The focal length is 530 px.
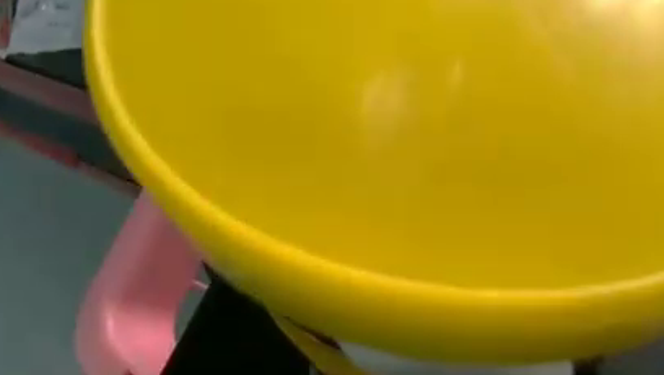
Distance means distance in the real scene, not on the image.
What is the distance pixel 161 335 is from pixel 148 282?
0.016 m

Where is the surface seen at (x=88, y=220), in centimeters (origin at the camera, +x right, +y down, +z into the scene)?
(-50.0, 6.8, 113.6)

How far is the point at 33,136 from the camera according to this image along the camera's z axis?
1204 millimetres

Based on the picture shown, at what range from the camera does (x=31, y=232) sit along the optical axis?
1212 mm

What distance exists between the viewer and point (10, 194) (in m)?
1.280

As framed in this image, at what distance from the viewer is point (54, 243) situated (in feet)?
3.834

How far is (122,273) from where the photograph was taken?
0.154 meters

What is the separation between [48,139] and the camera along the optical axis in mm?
1175

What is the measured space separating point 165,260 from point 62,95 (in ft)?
1.644

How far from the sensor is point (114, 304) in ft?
0.497

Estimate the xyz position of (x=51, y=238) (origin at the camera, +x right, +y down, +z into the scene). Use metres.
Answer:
(-0.595, 0.108, 1.176)

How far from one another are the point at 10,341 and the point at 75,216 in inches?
11.09

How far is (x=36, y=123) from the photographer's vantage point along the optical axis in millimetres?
1215

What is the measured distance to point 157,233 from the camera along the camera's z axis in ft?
0.517

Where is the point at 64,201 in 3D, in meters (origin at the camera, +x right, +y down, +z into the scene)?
(-0.575, 0.029, 1.187)
